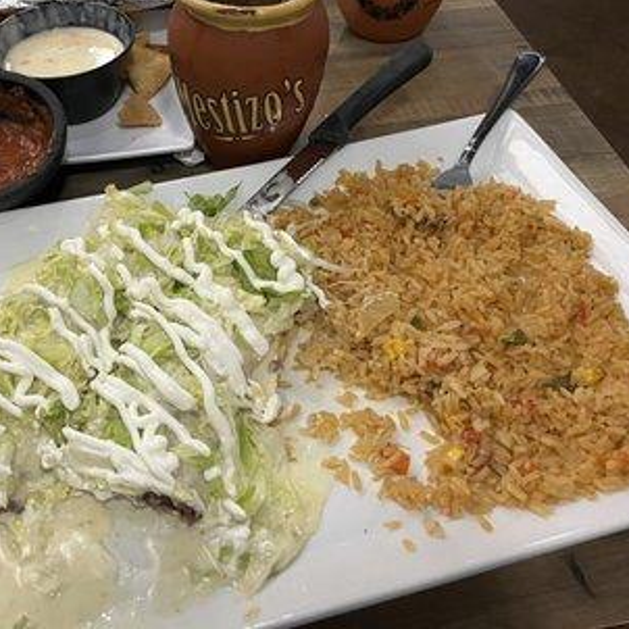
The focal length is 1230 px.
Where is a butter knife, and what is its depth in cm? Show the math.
Pixel: (340, 128)
Edge pixels: (246, 211), (425, 44)
Apparent size = √((425 - 246)² + (211 - 44)²) = 245 px
True size ≈ 13.8 cm
Depth = focal length · true size / apparent size = 1230 · 13.8 / 245 = 69.3 cm
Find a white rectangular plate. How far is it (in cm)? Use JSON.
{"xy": [101, 128], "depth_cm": 74.0}
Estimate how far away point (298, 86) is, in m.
0.67
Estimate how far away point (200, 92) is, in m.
0.68
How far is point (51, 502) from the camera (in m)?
0.55
